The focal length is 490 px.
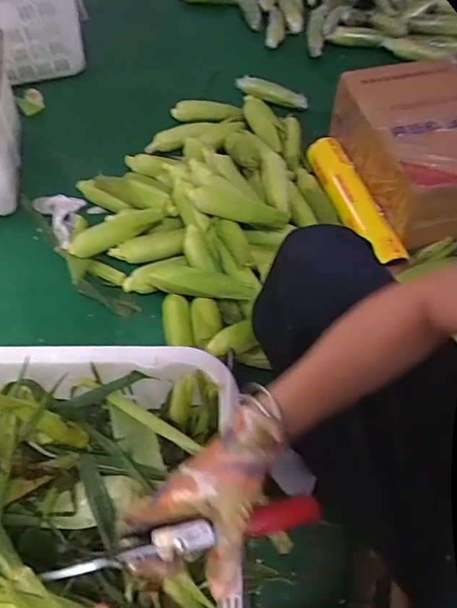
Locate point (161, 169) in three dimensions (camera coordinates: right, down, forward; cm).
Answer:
(-16.8, -33.9, 123.9)

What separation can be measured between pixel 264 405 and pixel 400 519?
0.461 meters

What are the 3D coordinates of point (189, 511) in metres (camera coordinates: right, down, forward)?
(-0.029, 0.154, 0.363)

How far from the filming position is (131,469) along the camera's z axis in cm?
56.3

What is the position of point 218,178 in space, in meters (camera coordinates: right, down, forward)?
(-0.023, -0.286, 1.119)

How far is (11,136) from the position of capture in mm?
1232

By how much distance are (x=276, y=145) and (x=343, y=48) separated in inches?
21.79

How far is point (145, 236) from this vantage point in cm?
111.8

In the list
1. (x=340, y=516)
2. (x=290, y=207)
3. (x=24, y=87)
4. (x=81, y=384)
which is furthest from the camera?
(x=24, y=87)

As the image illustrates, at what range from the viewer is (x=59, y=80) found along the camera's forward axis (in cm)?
163.8

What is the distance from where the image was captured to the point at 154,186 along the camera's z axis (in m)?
1.176

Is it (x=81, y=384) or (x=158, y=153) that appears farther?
(x=158, y=153)

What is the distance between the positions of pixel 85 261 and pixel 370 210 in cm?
66.8

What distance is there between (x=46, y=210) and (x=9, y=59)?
60.8 centimetres

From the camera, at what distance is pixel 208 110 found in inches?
55.18

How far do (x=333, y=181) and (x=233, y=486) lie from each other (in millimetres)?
999

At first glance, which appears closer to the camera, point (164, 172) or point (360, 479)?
point (360, 479)

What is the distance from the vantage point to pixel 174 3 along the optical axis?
179.8 cm

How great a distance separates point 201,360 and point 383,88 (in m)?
0.931

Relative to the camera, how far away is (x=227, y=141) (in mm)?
1311

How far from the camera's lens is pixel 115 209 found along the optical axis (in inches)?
48.88

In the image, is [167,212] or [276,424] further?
[167,212]

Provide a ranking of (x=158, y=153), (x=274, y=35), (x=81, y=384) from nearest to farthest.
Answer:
(x=81, y=384)
(x=158, y=153)
(x=274, y=35)
